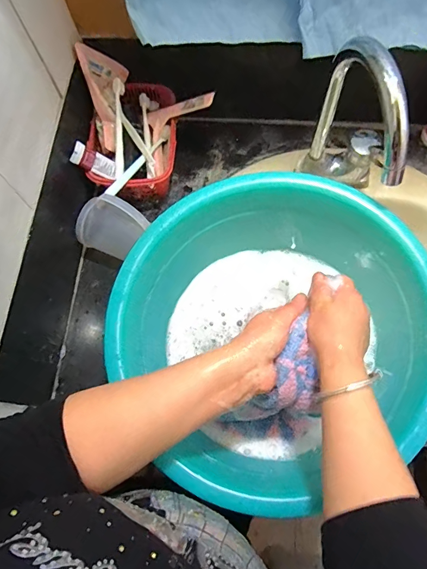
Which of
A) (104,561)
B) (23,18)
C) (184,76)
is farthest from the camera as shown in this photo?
(184,76)

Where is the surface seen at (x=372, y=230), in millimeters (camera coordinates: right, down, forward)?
(198, -65, 440)

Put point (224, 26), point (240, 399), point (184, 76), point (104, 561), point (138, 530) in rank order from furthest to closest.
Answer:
point (184, 76) > point (224, 26) > point (240, 399) > point (138, 530) > point (104, 561)

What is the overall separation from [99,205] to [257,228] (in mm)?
250

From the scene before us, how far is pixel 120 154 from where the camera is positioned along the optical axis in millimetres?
639

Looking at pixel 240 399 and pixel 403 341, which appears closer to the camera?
pixel 240 399

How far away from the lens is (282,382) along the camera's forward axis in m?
0.366

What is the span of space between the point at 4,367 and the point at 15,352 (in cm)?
2.7

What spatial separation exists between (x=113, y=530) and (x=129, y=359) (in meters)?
0.230

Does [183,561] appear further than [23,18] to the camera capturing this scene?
No

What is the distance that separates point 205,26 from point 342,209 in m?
0.327

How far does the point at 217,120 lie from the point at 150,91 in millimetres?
136

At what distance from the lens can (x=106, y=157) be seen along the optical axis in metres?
0.629

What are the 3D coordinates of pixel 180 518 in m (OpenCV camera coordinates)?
(-0.028, 0.203, 0.298)

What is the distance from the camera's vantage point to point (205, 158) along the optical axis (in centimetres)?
71.8

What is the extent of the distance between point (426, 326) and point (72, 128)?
23.20 inches

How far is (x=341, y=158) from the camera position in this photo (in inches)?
24.69

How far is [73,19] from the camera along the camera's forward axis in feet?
2.013

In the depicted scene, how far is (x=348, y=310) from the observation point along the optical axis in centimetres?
37.1

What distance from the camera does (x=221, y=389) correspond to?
0.335 meters

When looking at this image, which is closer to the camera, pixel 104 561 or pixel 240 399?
pixel 104 561

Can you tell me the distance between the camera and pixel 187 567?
0.223m

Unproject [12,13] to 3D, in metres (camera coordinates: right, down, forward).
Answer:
(-0.235, -0.317, 0.474)
